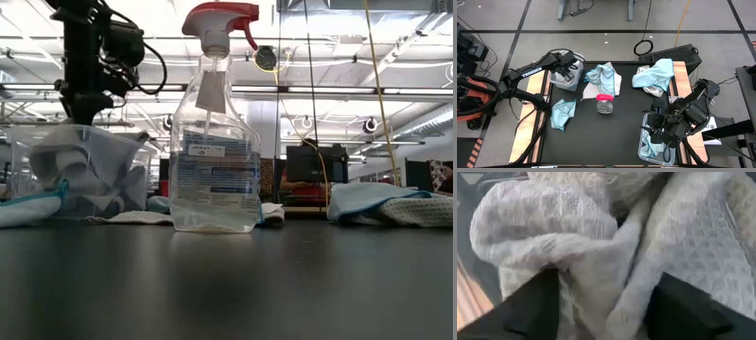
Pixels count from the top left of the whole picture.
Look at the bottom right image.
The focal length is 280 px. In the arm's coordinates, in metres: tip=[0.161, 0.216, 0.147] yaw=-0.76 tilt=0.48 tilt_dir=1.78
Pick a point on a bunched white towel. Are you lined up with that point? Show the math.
Bunched white towel: at (641, 237)
Going straight down, the gripper lands at: (599, 280)
Offset right in the image ~ 0.017 m
Offset up in the image ~ 0.017 m
Image right, in the arm's axes = (cos(yaw), sin(yaw)) = (cos(-0.76), sin(-0.76)) = (0.725, -0.689)
Image up, in the arm's axes = (-sin(yaw), cos(yaw)) = (0.689, 0.725)
Move = offset right * image right + offset up * image up = 0.017 * (0.725, -0.689) + 0.017 * (0.689, 0.725) = (0.024, 0.001) m
New position = tip + move = (0.161, 0.216) + (0.024, 0.001) = (0.185, 0.217) m
Distance to move = sqrt(0.024**2 + 0.001**2) = 0.024 m
Lined up (within 0.02 m)? 0.024 >= 0.02, so no
